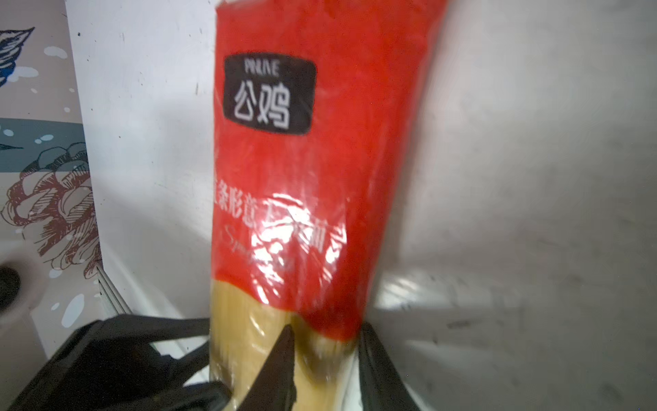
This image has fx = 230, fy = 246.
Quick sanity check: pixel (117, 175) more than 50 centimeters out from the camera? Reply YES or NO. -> NO
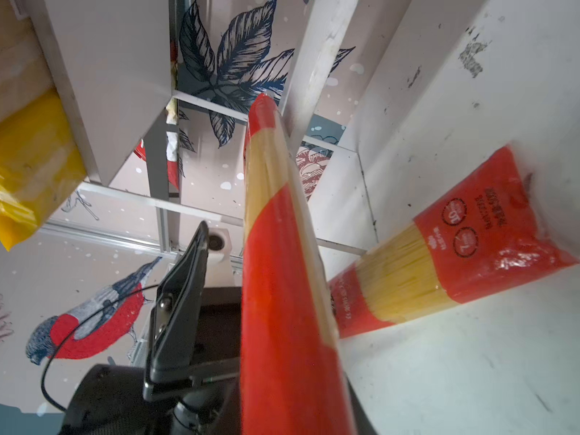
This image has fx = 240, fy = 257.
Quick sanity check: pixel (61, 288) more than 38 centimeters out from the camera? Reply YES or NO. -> YES
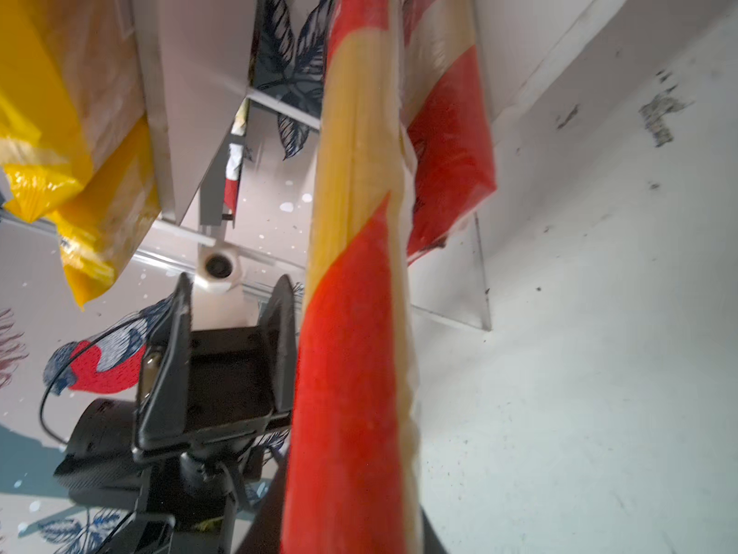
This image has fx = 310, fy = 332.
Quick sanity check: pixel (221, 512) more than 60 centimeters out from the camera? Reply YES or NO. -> NO
